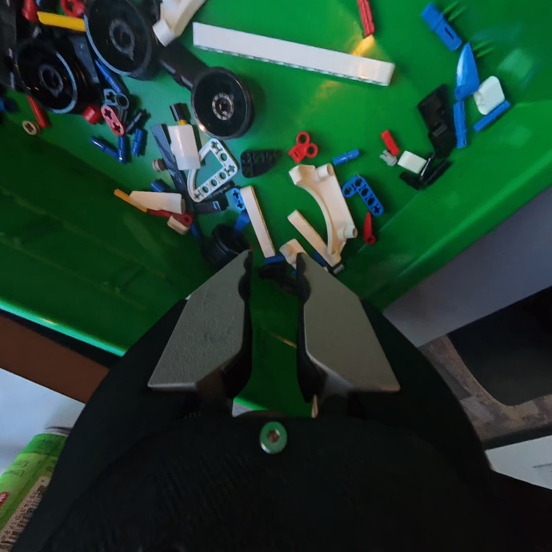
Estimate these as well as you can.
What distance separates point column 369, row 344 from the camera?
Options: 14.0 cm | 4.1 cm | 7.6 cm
7.6 cm
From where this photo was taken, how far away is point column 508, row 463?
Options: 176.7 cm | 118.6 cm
176.7 cm
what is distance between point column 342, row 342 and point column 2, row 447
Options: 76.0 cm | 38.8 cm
38.8 cm
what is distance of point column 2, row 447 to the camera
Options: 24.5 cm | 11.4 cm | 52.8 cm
24.5 cm
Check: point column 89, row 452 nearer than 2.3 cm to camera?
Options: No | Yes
No
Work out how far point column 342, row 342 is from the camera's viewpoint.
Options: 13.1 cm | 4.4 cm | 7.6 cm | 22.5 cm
7.6 cm
